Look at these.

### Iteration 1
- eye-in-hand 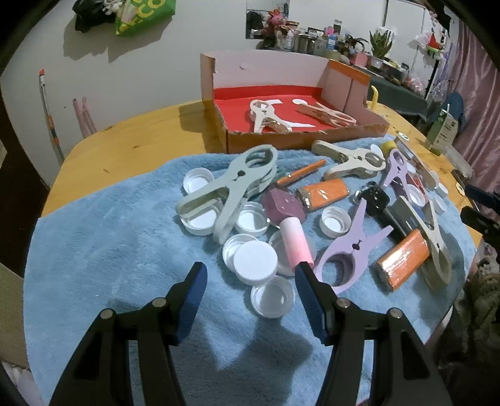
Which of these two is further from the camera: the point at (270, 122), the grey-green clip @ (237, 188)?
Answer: Comparing how far the point at (270, 122) and the grey-green clip @ (237, 188) are from the camera, the farther is the point at (270, 122).
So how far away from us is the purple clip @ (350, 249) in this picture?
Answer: Relative to the camera, the purple clip @ (350, 249) sits at a depth of 141 mm.
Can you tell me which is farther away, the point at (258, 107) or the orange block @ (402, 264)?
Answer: Of the point at (258, 107) and the orange block @ (402, 264), the one farther from the camera is the point at (258, 107).
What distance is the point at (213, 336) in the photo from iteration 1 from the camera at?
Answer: Relative to the camera, the point at (213, 336) in the photo from iteration 1 sits at a depth of 116 mm.
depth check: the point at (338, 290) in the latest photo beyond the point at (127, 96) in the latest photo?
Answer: No

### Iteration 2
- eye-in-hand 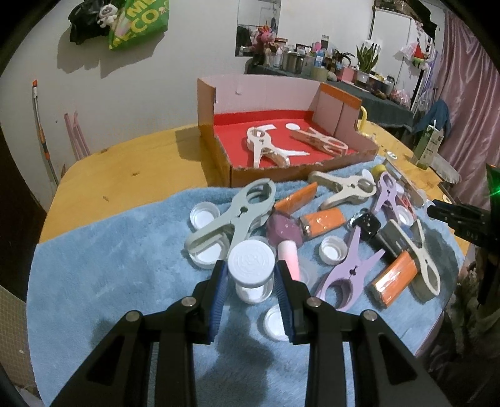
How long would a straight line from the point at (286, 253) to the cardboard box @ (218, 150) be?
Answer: Measured in 3D, the distance from the point at (286, 253) to the cardboard box @ (218, 150) is 160 mm.
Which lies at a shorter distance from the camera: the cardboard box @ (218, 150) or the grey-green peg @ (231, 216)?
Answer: Checking the cardboard box @ (218, 150) against the grey-green peg @ (231, 216), the one with less depth is the grey-green peg.
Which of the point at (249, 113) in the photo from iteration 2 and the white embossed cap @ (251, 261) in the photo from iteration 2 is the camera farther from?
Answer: Comparing how far the point at (249, 113) in the photo from iteration 2 and the white embossed cap @ (251, 261) in the photo from iteration 2 are from the camera, the farther is the point at (249, 113) in the photo from iteration 2.
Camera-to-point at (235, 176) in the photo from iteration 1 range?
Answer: The point at (235, 176) in the photo from iteration 1 lies at roughly 166 mm from the camera.
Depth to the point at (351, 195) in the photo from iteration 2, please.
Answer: The depth at the point at (351, 195) in the photo from iteration 2 is 228 mm.
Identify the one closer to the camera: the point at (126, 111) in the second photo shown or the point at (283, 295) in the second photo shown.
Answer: Comparing how far the point at (126, 111) in the second photo shown and the point at (283, 295) in the second photo shown are from the camera, the nearer is the point at (283, 295) in the second photo shown.
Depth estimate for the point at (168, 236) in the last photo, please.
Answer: Along the camera's viewing axis, the point at (168, 236) in the last photo is 180 mm out.
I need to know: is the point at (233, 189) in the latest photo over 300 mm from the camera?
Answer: No
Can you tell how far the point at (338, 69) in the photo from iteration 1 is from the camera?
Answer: The range from the camera to the point at (338, 69) in the photo from iteration 1 is 284 mm.
